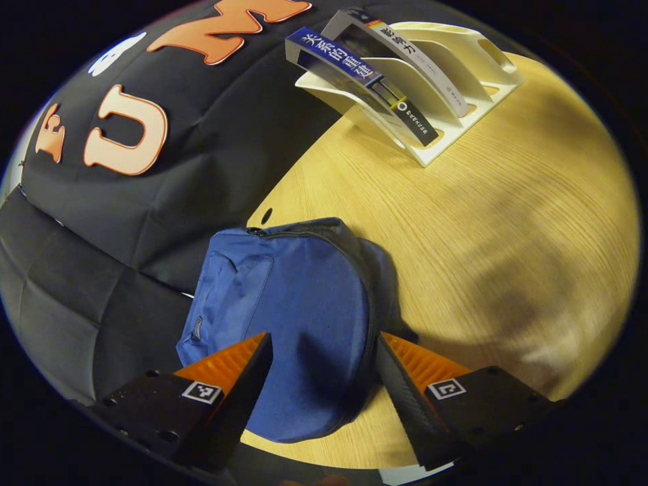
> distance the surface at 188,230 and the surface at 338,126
around 0.623 meters
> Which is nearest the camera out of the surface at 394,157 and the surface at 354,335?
the surface at 354,335
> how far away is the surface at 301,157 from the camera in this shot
around 0.622 meters
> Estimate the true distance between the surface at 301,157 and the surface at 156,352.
around 0.879 meters
